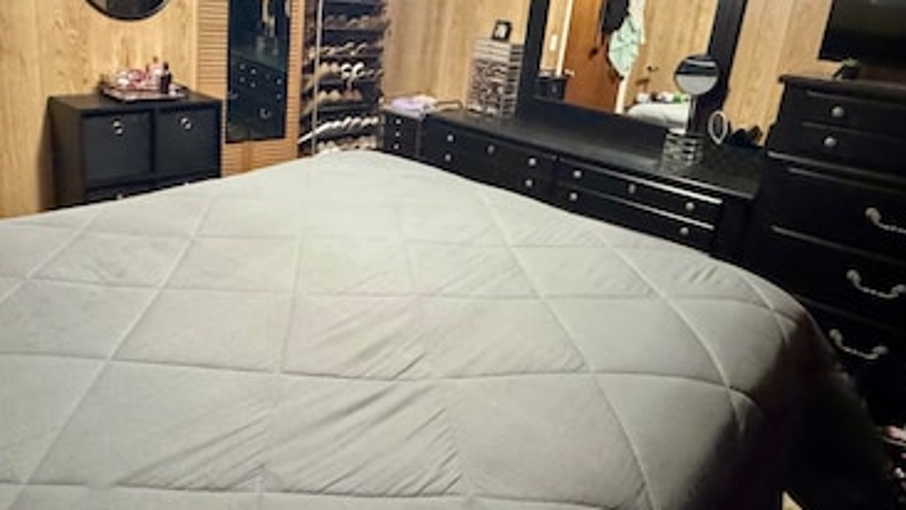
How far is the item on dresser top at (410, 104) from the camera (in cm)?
370.6
